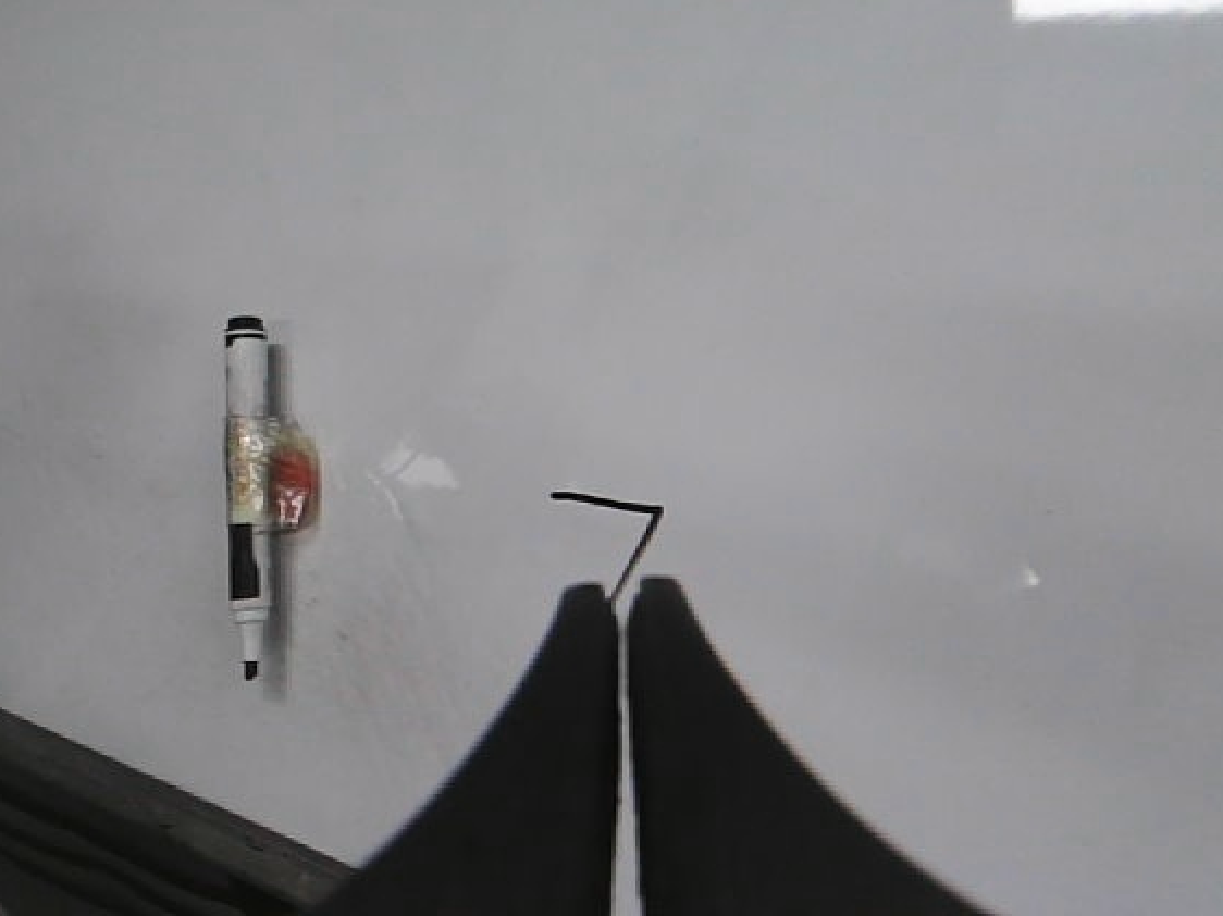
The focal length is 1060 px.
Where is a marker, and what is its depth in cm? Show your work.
Position in the image: (246, 338)
Opposite edges: (245, 316), (252, 677)
Apparent size = sqrt((252 - 245)**2 + (677 - 316)**2) = 361 px
Real size ~ 14.0 cm
Distance = focal length * real size / apparent size = 1060 * 14.0 / 361 = 41.1 cm
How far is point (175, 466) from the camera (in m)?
0.46
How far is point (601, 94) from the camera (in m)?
0.38
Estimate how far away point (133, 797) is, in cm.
44.5
